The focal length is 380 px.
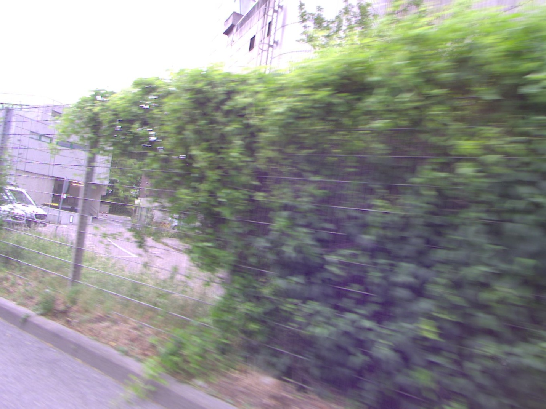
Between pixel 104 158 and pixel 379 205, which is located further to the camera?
pixel 104 158

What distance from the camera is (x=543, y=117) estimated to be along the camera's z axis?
7.26ft

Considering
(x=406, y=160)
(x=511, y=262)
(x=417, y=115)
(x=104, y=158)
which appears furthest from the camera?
(x=104, y=158)

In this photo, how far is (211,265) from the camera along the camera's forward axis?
3614 millimetres

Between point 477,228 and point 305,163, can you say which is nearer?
point 477,228

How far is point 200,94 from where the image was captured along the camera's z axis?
11.6 feet

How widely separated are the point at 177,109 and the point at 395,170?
211cm

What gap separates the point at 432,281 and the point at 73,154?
474 centimetres

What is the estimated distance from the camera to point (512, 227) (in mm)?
2098

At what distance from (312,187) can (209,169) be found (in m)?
1.10

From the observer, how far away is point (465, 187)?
2.39m

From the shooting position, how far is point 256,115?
344cm

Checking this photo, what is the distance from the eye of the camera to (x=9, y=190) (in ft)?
20.1

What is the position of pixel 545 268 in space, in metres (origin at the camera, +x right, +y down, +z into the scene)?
(1.56, 0.35, 2.04)

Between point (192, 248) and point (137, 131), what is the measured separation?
1397mm

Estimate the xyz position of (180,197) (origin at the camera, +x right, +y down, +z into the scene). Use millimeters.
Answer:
(-866, -62, 3608)

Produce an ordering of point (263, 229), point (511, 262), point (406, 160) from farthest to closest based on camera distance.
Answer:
1. point (263, 229)
2. point (406, 160)
3. point (511, 262)

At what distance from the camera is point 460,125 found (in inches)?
93.9

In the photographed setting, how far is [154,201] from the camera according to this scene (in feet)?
13.3

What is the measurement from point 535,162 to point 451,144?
1.68ft

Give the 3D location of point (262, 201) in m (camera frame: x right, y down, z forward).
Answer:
(-0.09, -0.03, 3.30)

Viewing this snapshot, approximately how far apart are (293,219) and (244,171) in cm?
63

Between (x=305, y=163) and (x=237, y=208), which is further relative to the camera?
(x=237, y=208)
